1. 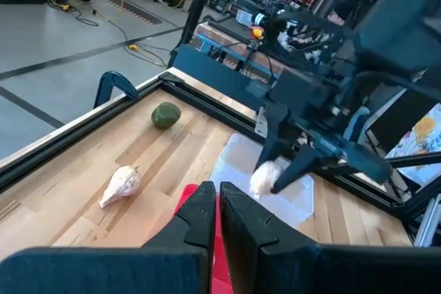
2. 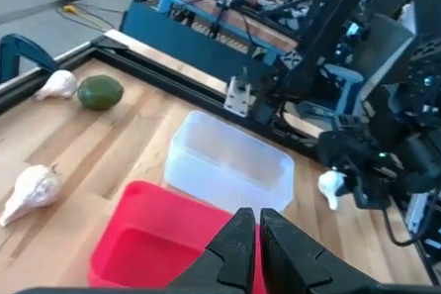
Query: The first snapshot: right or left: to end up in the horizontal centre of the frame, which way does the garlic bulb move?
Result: right
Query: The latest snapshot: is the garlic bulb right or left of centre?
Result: left
